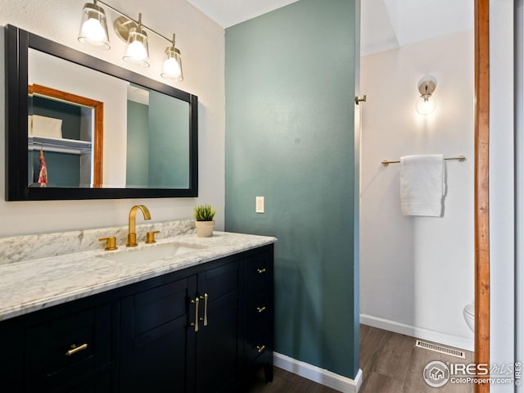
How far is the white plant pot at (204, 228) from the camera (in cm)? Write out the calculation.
Edges: (195, 228), (214, 228)
Real size ~ 11.8 cm
Size in the image = 214 - 195 = 19 px
Focal length ~ 280 px
Depth = focal length * real size / size in the image = 280 * 11.8 / 19 = 173.9 cm
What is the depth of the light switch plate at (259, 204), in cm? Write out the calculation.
Edges: (259, 196), (259, 213)
Real size ~ 12.6 cm
Size in the image = 213 - 196 = 17 px
Depth = focal length * real size / size in the image = 280 * 12.6 / 17 = 207.5 cm
